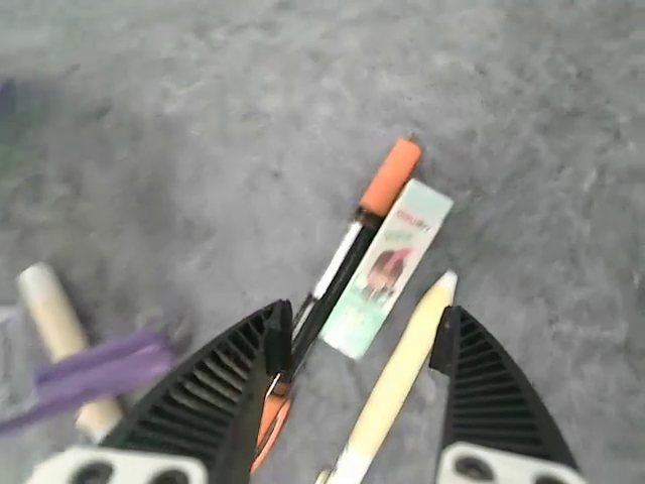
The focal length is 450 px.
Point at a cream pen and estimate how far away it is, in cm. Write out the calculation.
Location: (399, 378)
Edge pixels: (379, 374), (409, 391)
Apparent span = √((409 − 379)² + (391 − 374)²) = 34 px
Actual span ≈ 1.1 cm
Distance from the camera = focal length × actual span ÷ apparent span = 450 × 1.1 ÷ 34 = 14.6 cm
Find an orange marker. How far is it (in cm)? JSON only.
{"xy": [348, 248], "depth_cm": 15.8}
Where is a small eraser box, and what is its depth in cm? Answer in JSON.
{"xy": [387, 267], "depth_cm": 15.0}
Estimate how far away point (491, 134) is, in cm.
15.7
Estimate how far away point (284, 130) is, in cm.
17.3
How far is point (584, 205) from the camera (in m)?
0.151
